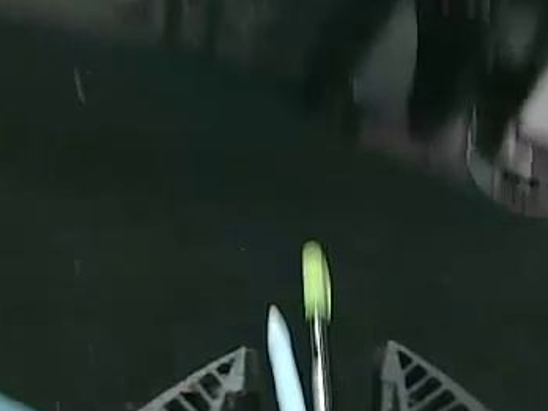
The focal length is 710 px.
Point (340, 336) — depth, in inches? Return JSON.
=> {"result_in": 15.6}
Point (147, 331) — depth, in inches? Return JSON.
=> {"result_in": 15.2}
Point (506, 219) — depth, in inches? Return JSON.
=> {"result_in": 18.2}
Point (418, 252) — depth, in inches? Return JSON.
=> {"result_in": 17.2}
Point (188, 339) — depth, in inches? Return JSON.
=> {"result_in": 15.2}
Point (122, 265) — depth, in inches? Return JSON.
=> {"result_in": 16.1}
